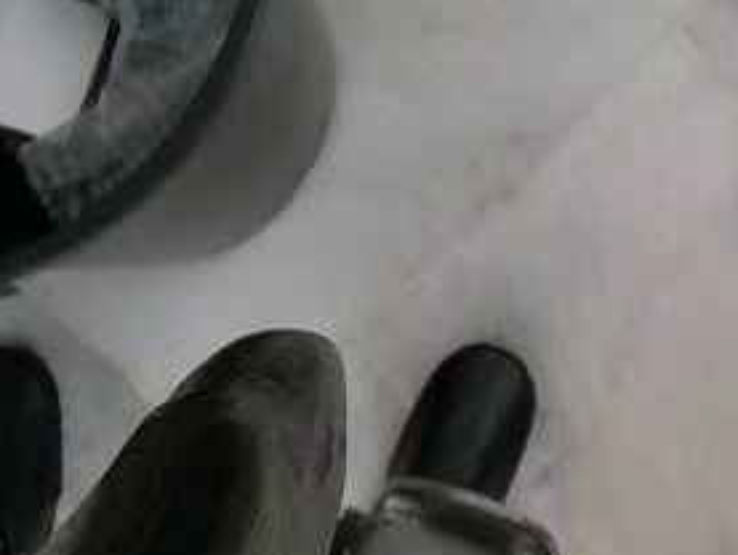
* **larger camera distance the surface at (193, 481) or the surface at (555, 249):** The surface at (555, 249)
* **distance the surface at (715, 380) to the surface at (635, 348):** 52 mm
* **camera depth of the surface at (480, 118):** 656 mm
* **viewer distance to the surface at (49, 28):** 604 mm
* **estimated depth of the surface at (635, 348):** 653 mm
